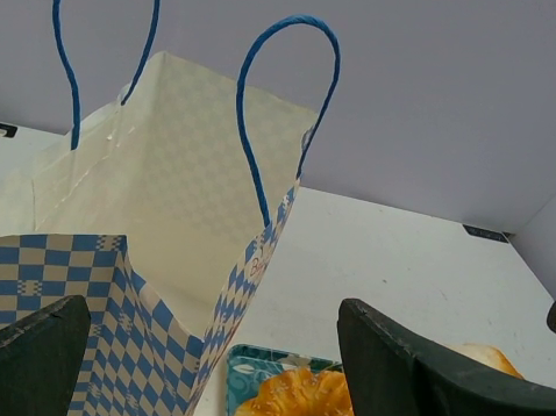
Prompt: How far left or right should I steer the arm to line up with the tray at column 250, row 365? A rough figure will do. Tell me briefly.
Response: Just about 3 cm to the right.

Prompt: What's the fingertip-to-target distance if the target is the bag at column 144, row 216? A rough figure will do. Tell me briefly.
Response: About 38 cm from the bag at column 144, row 216.

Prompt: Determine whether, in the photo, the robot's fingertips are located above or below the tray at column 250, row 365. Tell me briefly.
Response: In the photo, the robot's fingertips are above the tray at column 250, row 365.

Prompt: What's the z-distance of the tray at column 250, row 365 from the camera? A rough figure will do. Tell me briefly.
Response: About 53 cm.

